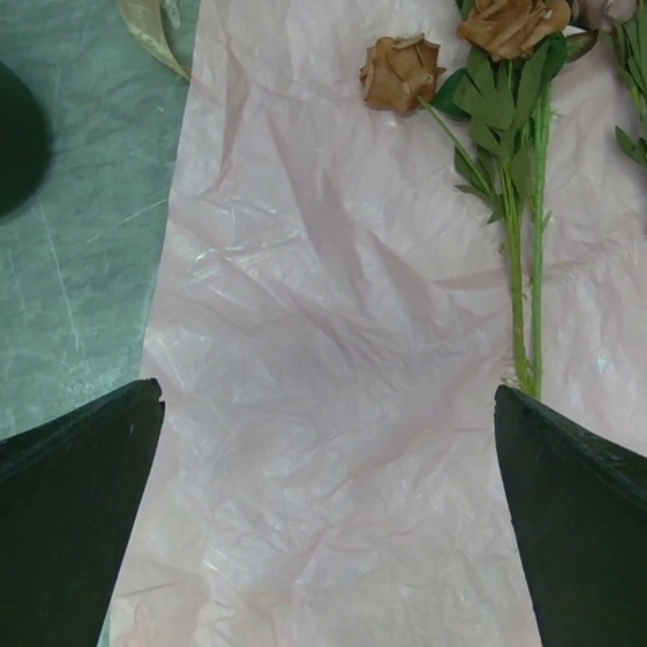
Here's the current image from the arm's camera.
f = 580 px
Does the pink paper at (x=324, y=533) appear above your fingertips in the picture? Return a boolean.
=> false
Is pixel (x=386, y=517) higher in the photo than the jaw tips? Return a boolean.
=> false
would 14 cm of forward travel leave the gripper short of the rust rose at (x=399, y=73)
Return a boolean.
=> true
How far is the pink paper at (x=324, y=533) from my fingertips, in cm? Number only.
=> 22.4
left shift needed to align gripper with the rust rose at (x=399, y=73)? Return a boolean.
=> false
